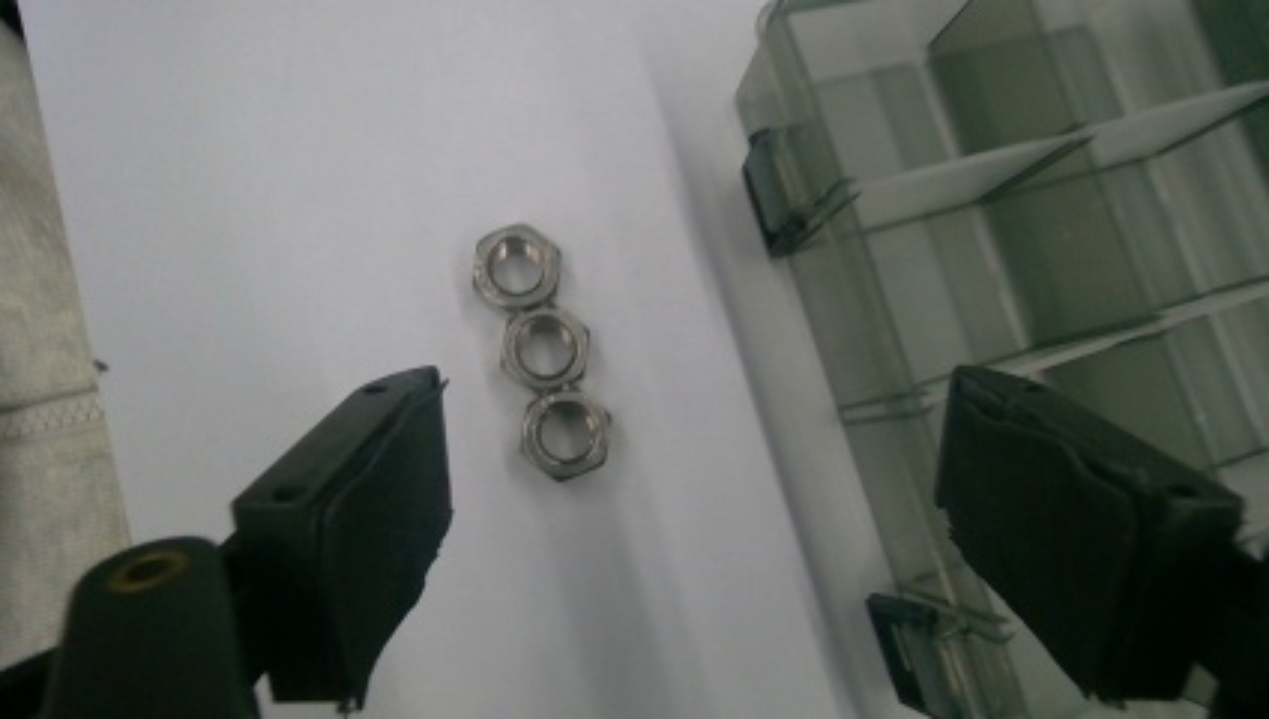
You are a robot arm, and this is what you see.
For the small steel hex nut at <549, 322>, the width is 20 mm.
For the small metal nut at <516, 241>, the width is 20 mm.
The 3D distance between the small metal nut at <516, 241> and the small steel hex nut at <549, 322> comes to 22 mm.
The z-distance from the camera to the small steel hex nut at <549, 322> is 164 mm.
